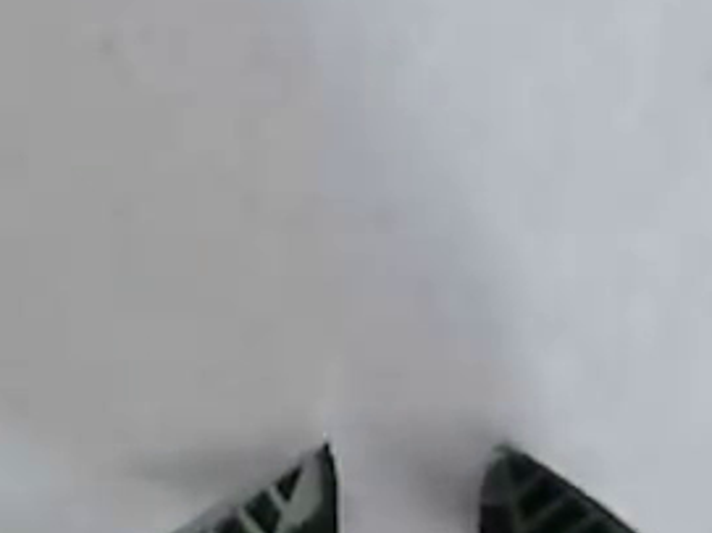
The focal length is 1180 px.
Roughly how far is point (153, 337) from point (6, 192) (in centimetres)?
2.0

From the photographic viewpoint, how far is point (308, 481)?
0.371ft

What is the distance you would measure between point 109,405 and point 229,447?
0.013 metres

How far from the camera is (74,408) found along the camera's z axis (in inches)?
4.90

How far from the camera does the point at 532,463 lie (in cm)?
11.8

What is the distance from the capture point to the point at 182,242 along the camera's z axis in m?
0.119

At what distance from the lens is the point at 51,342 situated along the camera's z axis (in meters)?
0.122

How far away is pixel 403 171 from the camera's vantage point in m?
0.117

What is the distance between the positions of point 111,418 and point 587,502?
0.050 m

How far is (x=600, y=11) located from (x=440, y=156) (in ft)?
0.067

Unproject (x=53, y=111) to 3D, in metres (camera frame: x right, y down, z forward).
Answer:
(-0.029, -0.015, 0.116)

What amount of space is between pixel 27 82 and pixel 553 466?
0.214ft

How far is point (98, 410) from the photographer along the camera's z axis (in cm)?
12.4

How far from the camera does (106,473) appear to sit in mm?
126

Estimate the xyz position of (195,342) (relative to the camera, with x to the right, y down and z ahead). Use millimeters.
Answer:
(-16, 8, 122)

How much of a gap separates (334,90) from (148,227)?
2.3 cm

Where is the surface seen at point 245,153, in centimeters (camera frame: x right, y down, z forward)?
(-1.1, -1.1, 11.7)

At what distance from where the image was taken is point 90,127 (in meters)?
0.116
